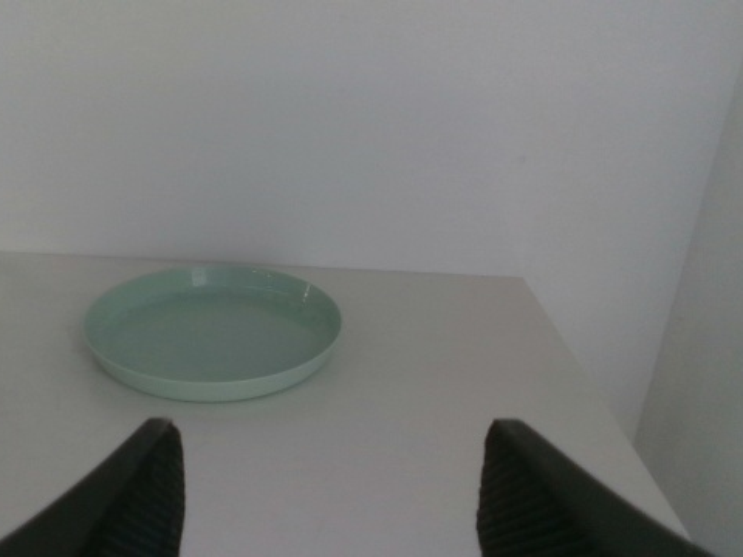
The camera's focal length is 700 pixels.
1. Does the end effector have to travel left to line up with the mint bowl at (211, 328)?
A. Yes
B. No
A. Yes
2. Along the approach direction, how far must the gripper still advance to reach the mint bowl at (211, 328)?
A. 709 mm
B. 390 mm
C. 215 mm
B. 390 mm
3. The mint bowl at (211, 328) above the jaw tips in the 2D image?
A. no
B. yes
B. yes
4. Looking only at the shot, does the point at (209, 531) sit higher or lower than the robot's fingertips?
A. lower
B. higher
A. lower
